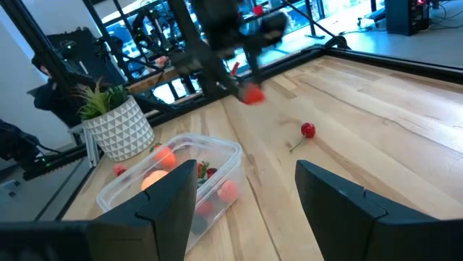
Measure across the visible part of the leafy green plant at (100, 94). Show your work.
True span ≈ 7.9 cm
Edges: (96, 82), (106, 112)
Span in pixels = sqrt((106 - 96)^2 + (112 - 82)^2) = 32 px
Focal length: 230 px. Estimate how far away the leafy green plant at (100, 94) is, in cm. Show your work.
Distance from the camera = focal length * true span / span in pixels = 230 * 7.9 / 32 = 56.8 cm
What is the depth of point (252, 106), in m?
0.595
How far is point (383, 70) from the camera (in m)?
0.499
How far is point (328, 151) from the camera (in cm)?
34.6
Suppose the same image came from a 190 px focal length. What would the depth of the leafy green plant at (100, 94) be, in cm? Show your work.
Distance from the camera = focal length * true span / span in pixels = 190 * 7.9 / 32 = 46.9 cm
